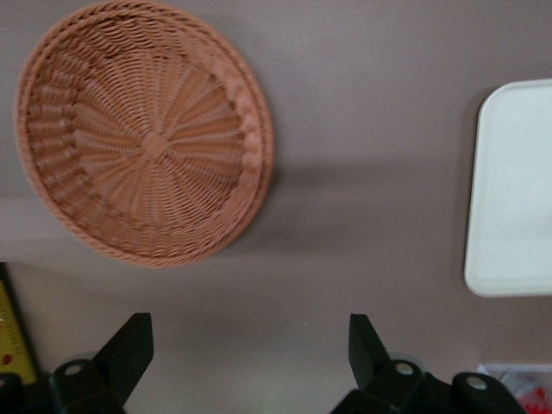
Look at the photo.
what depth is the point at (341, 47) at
Approximately 37.5 centimetres
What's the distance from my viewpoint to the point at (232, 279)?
Approximately 47.9 centimetres
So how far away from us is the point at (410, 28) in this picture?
Approximately 36.4 centimetres
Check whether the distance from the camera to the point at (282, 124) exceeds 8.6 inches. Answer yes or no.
Yes
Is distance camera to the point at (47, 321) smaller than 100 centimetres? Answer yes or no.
Yes
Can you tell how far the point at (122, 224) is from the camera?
Approximately 43.7 centimetres
